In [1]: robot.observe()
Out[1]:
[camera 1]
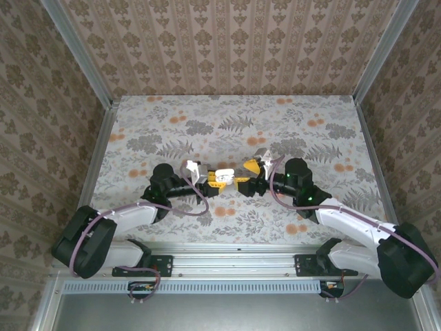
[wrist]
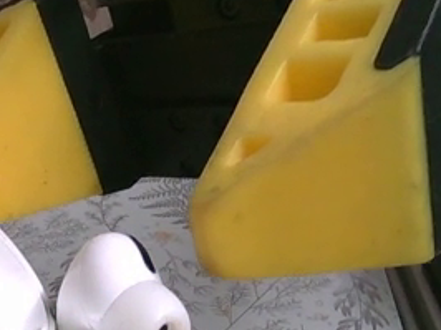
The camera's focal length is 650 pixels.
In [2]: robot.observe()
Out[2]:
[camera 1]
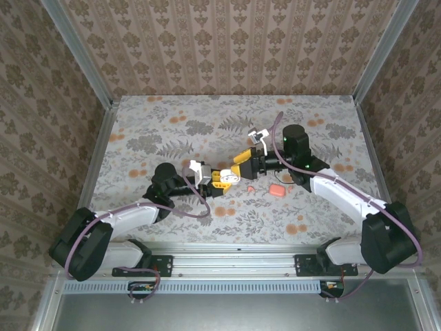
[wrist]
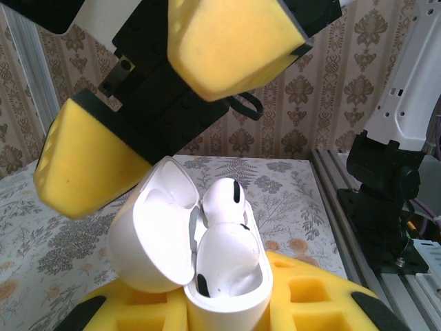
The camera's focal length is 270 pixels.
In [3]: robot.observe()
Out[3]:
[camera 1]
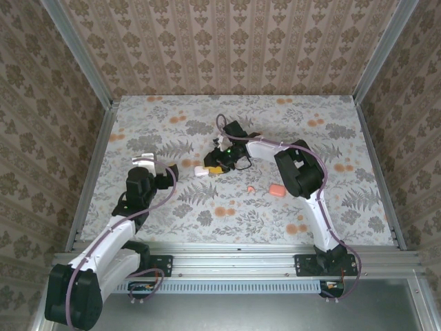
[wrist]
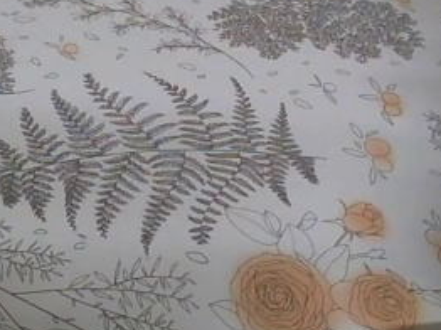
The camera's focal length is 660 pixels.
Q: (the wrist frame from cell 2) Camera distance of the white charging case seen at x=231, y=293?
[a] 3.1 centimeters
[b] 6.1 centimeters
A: b
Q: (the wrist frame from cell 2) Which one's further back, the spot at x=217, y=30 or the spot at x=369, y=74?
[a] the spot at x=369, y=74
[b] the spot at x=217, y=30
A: a
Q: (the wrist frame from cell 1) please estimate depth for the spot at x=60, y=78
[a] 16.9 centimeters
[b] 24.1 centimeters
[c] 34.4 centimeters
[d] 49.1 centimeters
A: a
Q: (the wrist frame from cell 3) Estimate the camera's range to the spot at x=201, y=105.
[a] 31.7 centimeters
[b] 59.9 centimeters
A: a
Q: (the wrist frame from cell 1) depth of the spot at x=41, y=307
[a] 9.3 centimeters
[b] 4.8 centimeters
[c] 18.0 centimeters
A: a
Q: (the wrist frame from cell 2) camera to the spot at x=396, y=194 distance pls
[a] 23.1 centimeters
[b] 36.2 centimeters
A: b
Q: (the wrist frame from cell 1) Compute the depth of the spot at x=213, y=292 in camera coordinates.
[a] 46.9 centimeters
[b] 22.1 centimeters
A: a
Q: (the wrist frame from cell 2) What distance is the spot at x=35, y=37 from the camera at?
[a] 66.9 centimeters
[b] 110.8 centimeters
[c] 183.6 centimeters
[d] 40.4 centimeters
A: a
